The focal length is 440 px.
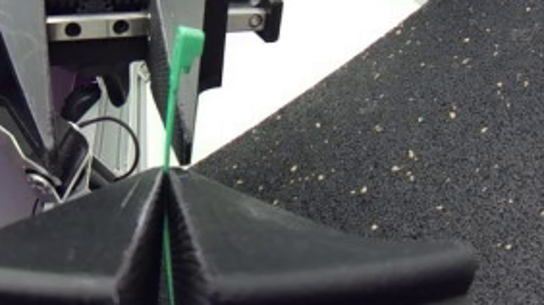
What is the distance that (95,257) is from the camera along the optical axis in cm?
4.8

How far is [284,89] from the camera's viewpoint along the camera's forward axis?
54.2cm

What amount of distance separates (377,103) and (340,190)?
3.86 inches

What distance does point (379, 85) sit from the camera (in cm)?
43.8

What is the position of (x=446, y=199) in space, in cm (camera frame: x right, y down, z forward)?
(13.7, 4.1, 32.3)

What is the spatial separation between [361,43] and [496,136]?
0.765ft

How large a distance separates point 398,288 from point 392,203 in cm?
31.7

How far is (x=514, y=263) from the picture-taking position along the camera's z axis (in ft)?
0.862

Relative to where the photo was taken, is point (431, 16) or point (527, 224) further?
point (431, 16)

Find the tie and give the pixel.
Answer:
(188,47)

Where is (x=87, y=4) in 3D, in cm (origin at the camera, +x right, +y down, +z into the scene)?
(-7.3, -5.8, 15.8)

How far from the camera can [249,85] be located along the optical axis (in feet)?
1.936

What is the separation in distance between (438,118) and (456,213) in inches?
3.77

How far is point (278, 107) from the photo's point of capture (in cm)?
52.7

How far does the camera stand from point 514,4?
15.19 inches

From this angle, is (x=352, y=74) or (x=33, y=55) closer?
(x=33, y=55)

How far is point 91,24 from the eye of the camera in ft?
0.508

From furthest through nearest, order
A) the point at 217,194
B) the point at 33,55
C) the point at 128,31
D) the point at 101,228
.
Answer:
the point at 128,31
the point at 33,55
the point at 217,194
the point at 101,228
